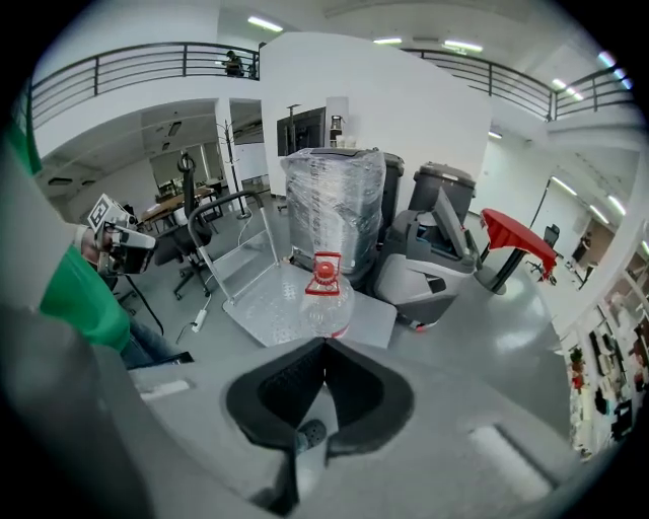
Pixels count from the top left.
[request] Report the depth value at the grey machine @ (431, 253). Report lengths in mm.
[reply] 678 millimeters, roughly.
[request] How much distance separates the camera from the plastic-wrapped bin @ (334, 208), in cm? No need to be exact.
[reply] Roughly 93 centimeters.
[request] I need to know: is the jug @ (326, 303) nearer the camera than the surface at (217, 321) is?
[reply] Yep.
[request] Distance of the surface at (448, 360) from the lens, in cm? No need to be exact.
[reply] The depth is 81 centimeters.
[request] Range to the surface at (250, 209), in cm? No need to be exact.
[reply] It's 308 centimeters away.
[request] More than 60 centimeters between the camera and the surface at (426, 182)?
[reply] Yep.
